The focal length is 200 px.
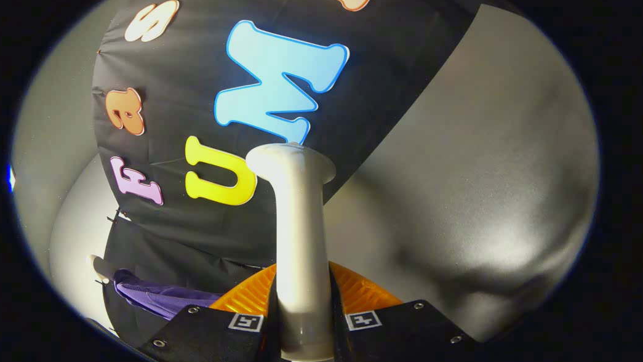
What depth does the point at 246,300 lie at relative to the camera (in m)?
0.08

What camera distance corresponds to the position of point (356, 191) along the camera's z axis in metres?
0.30

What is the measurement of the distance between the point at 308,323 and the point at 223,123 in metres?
0.59

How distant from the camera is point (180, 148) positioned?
57.5 cm

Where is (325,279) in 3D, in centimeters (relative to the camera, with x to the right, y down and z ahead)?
(0.3, 6.4, 10.2)

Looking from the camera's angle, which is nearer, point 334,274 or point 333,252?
point 334,274

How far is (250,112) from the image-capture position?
49.8 centimetres

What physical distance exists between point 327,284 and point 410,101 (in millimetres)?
533

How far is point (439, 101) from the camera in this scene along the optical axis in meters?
0.18

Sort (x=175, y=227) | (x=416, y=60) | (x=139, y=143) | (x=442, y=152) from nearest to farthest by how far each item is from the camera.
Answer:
(x=442, y=152)
(x=416, y=60)
(x=139, y=143)
(x=175, y=227)

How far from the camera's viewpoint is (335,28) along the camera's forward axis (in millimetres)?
332

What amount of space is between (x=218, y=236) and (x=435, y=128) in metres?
1.01

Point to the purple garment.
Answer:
(162,298)

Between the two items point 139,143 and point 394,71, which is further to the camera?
point 139,143

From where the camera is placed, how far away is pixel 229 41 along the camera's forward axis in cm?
33.9

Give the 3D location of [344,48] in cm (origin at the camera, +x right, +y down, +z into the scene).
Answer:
(6.2, -35.1, 37.0)

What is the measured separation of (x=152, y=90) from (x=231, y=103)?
1.004ft

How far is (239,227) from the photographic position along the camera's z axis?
847mm
